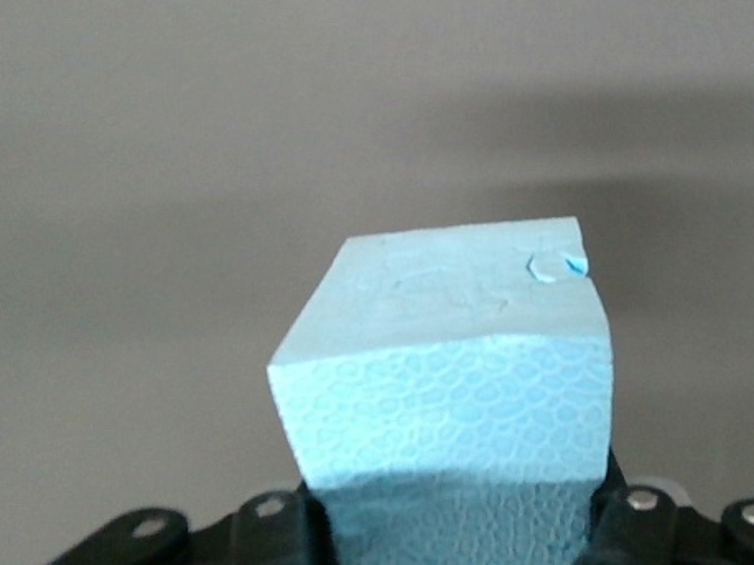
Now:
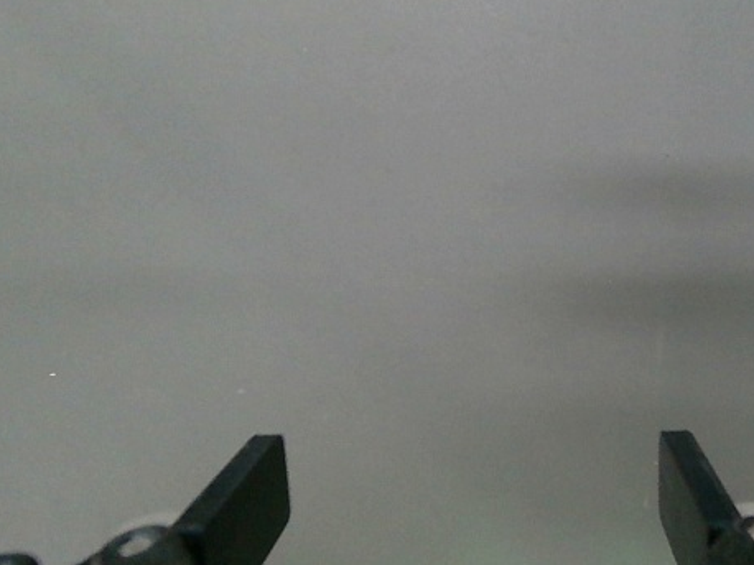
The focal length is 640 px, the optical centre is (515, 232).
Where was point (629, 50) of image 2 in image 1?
[691, 78]
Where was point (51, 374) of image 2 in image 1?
out of view
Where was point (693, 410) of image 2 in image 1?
out of view
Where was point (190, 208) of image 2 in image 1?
[12, 328]
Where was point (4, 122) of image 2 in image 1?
out of view
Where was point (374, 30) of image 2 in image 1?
[288, 53]
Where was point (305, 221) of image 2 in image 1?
[200, 339]
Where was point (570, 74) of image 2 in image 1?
[601, 116]
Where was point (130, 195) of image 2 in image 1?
out of view
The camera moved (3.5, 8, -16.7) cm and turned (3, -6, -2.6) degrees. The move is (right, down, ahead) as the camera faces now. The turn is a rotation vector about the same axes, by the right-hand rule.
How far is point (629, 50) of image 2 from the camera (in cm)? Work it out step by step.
Match in image 1: (691, 78)
Lens distortion: small
Without the rotation = (691, 78) rotated by (-3, 6, 2.6) degrees = (769, 118)
Disparity in x = 769 − 629 = 140 px
Pixels from centre = 769 − 515 = 254 px
Depth = (focal length × move right − pixels from centre × move ahead) / disparity = (640 × 3.5 − 254 × (-16.7)) / 140 = (2240 − (-4241.8)) / 140 = 6481.8 / 140 = 46.3 cm
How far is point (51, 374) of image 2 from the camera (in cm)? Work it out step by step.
Match in image 1: out of view, so can't triangulate
Estimated depth ≈ 60.1 cm
